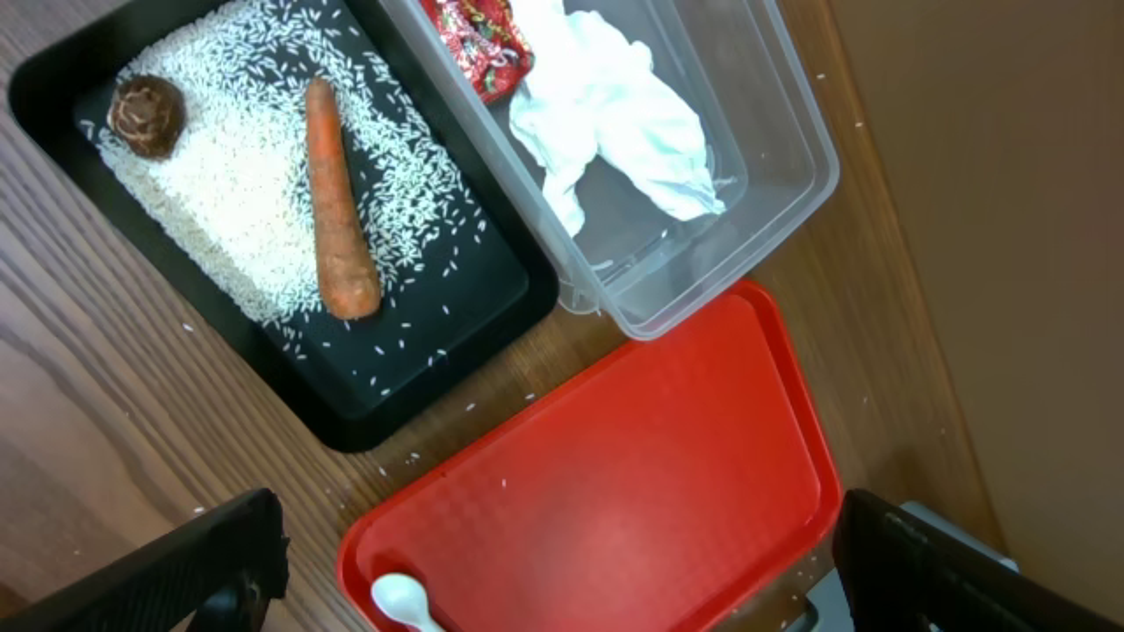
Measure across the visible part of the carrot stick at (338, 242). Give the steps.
True size ≈ 13.0 cm
Edge pixels: (305, 106), (357, 317)
Apparent size = √((357 - 305)² + (317 - 106)²) = 217 px
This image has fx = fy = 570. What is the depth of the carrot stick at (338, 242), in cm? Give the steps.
Depth = focal length · true size / apparent size = 570 · 13.0 / 217 = 34.1 cm
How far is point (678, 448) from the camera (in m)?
0.498
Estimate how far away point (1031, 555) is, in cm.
67.1
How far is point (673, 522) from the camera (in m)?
0.512
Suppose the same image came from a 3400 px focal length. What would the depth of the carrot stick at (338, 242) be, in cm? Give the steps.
Depth = focal length · true size / apparent size = 3400 · 13.0 / 217 = 203.7 cm
